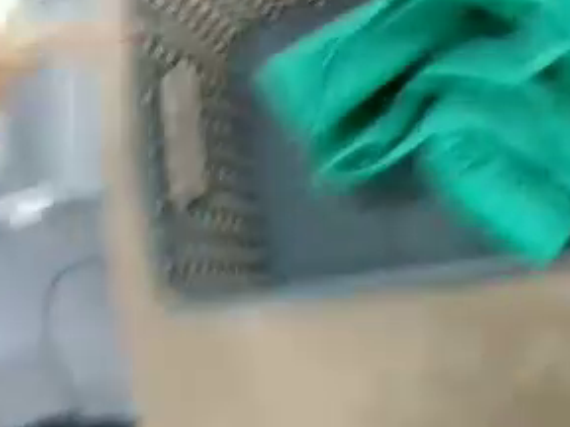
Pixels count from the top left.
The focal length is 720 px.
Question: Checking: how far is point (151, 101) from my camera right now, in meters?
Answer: Roughly 0.404 m

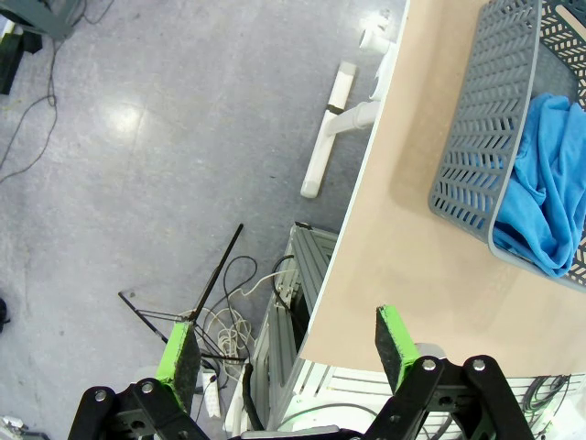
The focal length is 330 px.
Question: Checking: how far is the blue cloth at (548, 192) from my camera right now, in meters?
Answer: Roughly 0.241 m

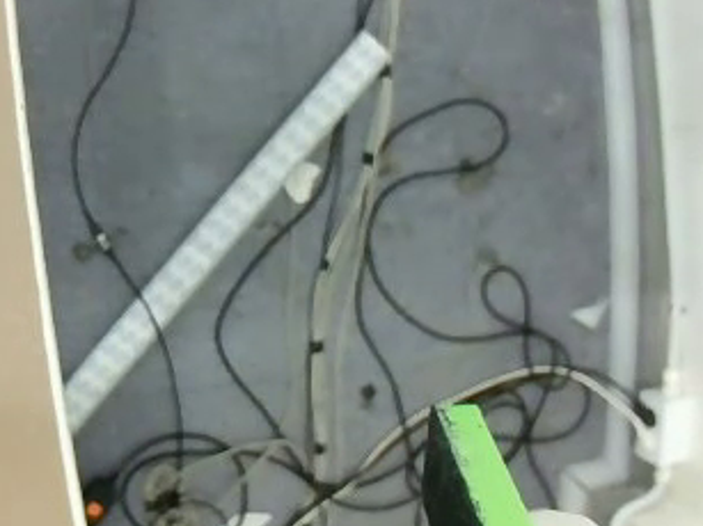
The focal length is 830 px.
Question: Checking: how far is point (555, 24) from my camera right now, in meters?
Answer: Roughly 1.415 m

